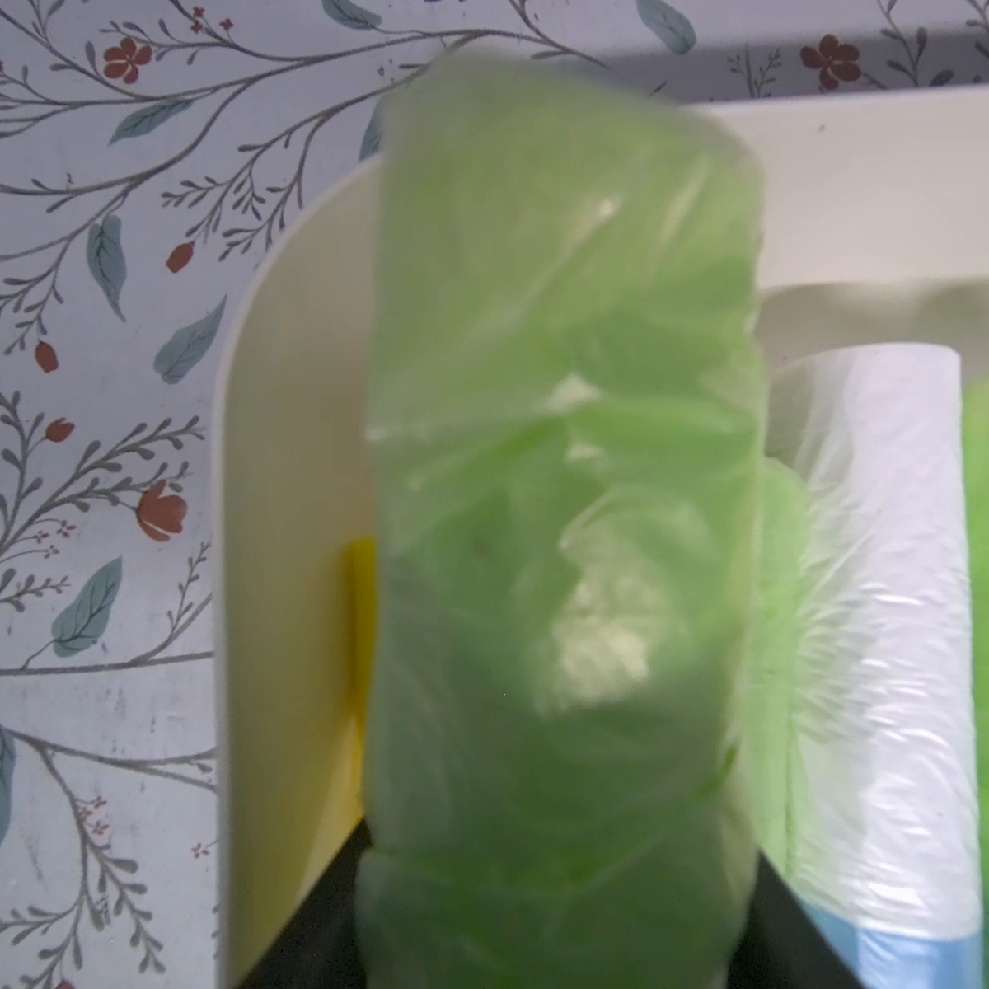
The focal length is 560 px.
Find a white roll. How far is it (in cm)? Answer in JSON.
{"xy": [865, 406], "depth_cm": 11.9}
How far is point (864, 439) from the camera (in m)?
0.12
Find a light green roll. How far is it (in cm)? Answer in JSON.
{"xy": [788, 599], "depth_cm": 11.8}
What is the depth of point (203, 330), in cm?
17.9
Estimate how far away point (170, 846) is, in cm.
16.2
